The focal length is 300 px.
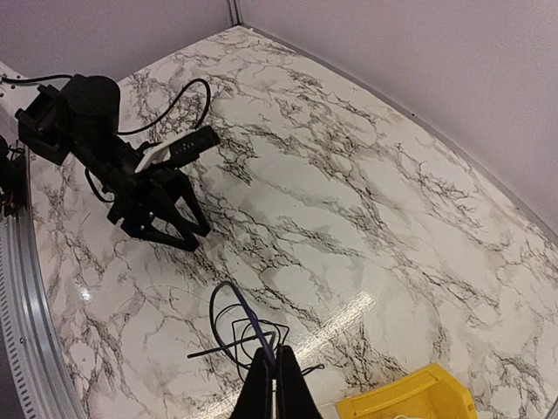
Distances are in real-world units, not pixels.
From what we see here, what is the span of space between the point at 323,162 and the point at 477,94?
11.30 inches

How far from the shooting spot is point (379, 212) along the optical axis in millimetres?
408

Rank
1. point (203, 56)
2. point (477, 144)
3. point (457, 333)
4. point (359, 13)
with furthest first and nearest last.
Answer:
point (203, 56) → point (359, 13) → point (477, 144) → point (457, 333)

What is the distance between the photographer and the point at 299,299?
352 mm

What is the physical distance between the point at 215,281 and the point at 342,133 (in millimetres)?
321

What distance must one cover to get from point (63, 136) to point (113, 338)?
265mm

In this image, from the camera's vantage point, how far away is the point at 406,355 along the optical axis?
0.299 m

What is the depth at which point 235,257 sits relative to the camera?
0.392 metres

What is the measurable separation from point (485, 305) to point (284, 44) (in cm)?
72.1

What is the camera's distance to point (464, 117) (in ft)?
1.414

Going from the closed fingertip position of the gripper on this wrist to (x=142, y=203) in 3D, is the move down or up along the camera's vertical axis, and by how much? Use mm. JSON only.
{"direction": "up", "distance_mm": 55}

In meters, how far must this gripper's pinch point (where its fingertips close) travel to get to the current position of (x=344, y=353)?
0.260

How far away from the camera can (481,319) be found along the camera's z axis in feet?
1.002

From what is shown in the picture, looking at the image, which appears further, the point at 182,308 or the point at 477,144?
the point at 477,144

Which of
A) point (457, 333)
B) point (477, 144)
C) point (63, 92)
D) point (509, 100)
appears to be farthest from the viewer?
point (477, 144)

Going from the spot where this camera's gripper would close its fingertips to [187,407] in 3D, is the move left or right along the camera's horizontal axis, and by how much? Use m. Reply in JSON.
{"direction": "left", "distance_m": 0.099}

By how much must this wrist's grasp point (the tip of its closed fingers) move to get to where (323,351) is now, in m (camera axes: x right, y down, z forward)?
(0.058, 0.114, 0.222)

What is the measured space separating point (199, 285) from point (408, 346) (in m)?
0.273

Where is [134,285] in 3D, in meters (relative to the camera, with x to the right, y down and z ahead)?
(-0.191, 0.109, 0.380)

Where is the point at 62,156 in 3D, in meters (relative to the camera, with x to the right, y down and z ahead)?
(-0.255, -0.061, 0.301)

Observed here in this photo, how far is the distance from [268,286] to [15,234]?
0.528 metres

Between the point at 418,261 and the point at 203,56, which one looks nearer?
the point at 418,261

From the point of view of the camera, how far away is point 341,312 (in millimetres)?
339

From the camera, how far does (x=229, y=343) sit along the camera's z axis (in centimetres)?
33.0

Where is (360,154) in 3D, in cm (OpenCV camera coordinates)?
(14.4, -8.4, 47.0)

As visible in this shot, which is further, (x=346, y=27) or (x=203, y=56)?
(x=203, y=56)

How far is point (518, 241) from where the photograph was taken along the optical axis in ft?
1.160
